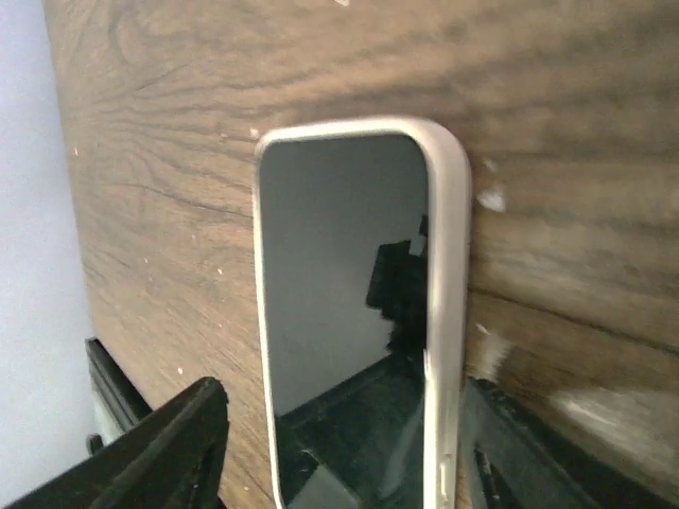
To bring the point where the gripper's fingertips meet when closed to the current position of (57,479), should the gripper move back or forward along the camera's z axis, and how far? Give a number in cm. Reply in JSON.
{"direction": "back", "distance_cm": 4.2}

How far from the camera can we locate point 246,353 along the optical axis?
19.3 centimetres

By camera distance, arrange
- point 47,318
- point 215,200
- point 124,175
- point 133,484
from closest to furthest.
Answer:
point 133,484 < point 215,200 < point 124,175 < point 47,318

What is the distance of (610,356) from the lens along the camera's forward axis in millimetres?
78

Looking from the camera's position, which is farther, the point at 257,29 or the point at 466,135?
the point at 257,29

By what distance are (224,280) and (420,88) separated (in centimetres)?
13.3

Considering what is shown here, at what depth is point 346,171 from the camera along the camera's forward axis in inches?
4.12

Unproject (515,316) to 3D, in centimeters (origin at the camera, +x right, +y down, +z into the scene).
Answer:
(3.9, 1.4, 9.1)

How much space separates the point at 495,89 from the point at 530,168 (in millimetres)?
18

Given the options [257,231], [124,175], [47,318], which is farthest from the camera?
[47,318]

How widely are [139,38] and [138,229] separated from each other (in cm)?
12.2

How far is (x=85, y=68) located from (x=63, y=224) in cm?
24.9

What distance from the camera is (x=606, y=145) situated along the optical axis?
7.3 centimetres

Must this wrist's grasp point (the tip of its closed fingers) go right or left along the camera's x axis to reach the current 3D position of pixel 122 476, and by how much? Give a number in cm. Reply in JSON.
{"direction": "left", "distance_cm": 3.0}

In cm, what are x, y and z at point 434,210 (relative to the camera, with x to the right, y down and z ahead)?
(2.1, -0.9, 8.8)

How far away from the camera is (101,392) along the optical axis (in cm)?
51.1

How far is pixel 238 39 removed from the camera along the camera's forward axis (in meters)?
0.15

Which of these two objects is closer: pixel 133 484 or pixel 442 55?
pixel 133 484

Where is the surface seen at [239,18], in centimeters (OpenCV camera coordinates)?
(-3.6, -8.8, 15.2)

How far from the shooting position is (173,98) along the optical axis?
20.7 cm

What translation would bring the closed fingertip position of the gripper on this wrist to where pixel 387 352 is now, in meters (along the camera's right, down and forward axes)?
(0.011, -0.009, 0.010)

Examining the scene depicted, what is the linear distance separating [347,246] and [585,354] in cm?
5.8

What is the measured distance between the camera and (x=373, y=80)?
11.0cm

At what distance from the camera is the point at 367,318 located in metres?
0.11

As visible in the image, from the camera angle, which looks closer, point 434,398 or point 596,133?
point 596,133

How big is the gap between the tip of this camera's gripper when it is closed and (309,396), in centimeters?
4.4

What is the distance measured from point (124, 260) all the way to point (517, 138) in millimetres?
319
